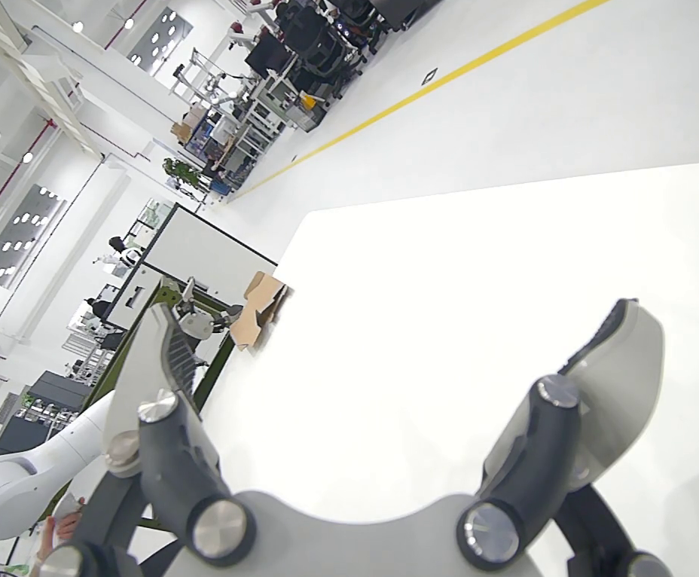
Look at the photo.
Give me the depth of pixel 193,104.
Around 5.02m.
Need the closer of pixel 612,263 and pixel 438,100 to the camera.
Pixel 612,263.
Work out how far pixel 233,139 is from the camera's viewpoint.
Around 4.90m.
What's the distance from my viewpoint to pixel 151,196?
Around 5.82m.
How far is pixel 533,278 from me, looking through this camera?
Around 0.29m.
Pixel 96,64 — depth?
Around 4.46m.
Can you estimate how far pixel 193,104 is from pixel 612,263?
Around 5.95m.
